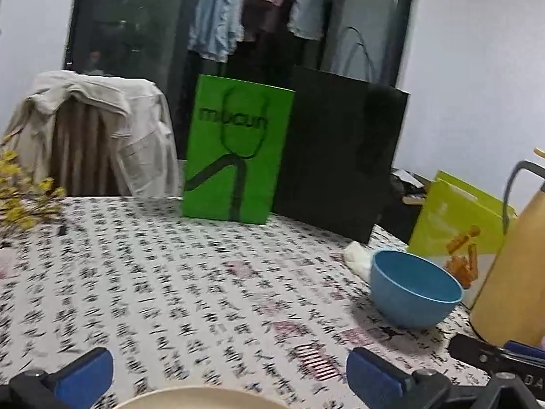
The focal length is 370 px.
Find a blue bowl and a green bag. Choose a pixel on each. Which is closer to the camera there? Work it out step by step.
Blue bowl: pixel (410, 304), depth: about 43.5 cm
Green bag: pixel (241, 120), depth: about 63.9 cm
Compare the depths: 43.5 < 63.9
Closer: blue bowl
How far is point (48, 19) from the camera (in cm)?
138.7
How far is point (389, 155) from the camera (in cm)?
67.3
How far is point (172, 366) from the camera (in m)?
0.355
